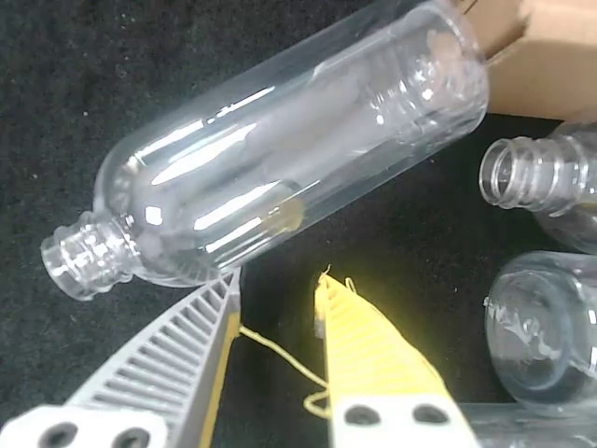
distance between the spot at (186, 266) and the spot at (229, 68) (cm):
7
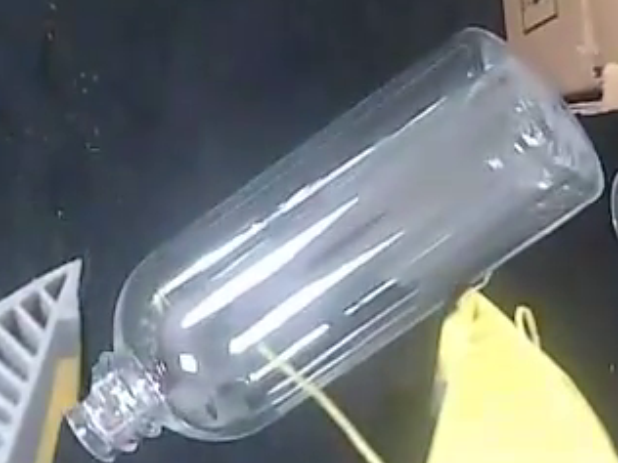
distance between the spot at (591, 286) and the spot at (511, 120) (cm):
6
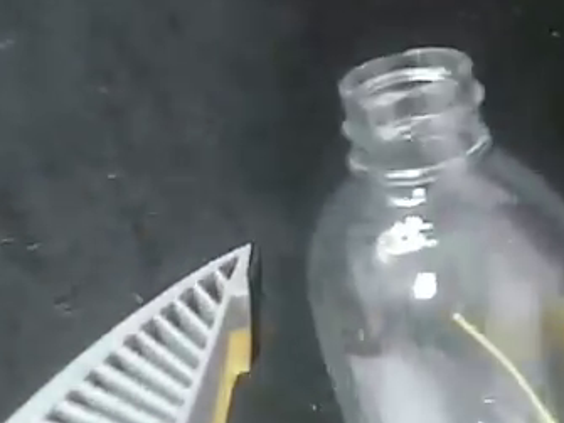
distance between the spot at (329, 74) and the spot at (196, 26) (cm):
2
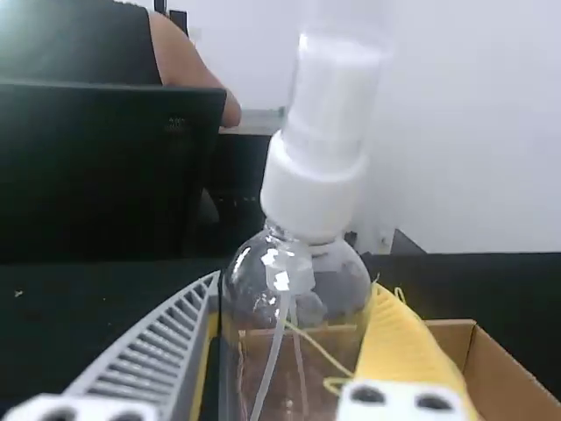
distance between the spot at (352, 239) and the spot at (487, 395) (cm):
153
